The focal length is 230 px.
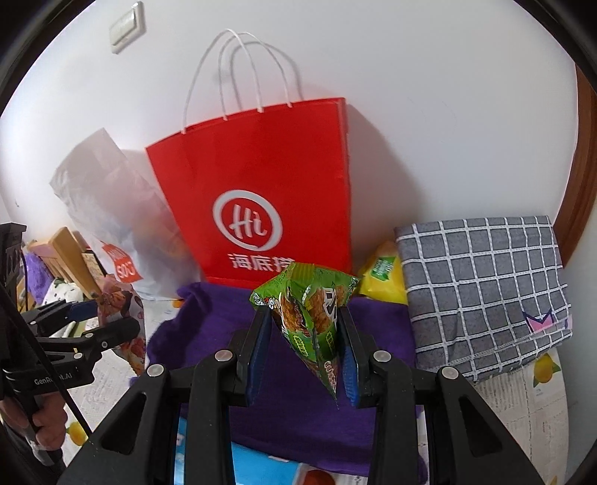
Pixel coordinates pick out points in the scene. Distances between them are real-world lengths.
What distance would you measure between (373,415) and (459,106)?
39.5 cm

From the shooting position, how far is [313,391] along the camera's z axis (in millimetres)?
237

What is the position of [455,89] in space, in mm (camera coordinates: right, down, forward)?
(195, -212, 190)

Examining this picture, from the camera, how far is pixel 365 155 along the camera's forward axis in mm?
283

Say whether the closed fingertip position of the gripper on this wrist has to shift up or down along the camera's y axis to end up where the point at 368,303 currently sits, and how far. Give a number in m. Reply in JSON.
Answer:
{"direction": "down", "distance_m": 0.029}

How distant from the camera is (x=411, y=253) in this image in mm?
293

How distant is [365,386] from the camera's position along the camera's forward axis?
0.066 metres

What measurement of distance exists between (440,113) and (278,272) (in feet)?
1.007

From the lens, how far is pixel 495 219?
10.55 inches

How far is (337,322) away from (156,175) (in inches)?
10.50

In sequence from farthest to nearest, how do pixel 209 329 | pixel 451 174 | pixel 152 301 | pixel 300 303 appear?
pixel 152 301 → pixel 209 329 → pixel 451 174 → pixel 300 303

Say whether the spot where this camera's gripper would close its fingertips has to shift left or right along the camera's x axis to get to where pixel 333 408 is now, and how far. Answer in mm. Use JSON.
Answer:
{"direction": "right", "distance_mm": 33}

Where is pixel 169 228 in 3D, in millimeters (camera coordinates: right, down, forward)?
(-216, -40, 326)

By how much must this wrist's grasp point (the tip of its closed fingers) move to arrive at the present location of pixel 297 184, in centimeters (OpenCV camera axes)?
(-0.7, -10.3, 8.5)

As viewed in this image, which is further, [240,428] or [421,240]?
[421,240]

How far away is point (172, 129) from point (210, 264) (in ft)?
0.756

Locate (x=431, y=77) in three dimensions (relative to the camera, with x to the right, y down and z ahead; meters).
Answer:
(0.160, -0.221, 0.189)

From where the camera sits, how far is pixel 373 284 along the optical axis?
0.995ft

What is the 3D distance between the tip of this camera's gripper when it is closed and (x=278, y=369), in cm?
17.9

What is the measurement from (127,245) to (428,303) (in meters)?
0.428

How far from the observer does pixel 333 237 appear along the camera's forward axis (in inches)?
9.84

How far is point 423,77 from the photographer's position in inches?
7.60

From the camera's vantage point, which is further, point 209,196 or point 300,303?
point 209,196

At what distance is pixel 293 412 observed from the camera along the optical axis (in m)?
0.220

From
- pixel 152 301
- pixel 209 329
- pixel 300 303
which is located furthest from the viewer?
pixel 152 301

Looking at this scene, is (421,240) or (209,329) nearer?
(421,240)

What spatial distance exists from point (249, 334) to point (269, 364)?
215mm
